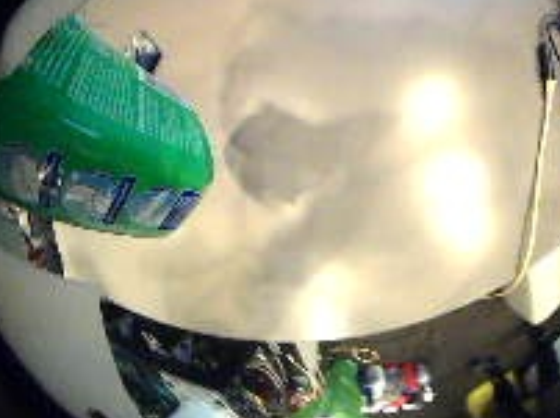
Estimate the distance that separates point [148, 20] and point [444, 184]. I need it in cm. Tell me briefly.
The 3D distance between point [148, 20] and point [444, 184] comes to 55.3 centimeters.

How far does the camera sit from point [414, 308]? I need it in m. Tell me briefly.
The depth of point [414, 308] is 0.223 meters.

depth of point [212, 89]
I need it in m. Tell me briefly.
In camera coordinates, point [212, 89] has a depth of 0.238 meters.

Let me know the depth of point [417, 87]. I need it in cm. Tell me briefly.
The camera is separated from point [417, 87] by 16.9 centimeters.

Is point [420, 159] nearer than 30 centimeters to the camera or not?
Yes.

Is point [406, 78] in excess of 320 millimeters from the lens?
No.

